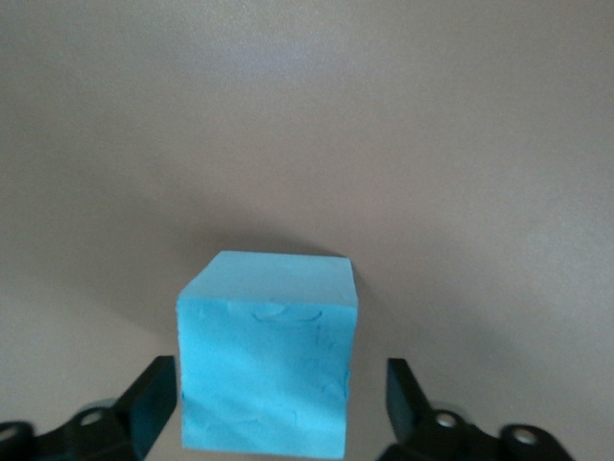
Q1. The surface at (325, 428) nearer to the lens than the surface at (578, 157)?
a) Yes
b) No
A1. a

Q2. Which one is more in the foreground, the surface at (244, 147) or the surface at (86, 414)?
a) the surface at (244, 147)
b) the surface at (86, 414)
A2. b

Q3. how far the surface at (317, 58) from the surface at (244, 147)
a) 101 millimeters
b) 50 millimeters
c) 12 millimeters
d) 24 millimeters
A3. b

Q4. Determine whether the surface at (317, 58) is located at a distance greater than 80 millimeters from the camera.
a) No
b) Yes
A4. b

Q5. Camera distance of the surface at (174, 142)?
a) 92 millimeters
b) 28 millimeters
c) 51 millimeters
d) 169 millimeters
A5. d

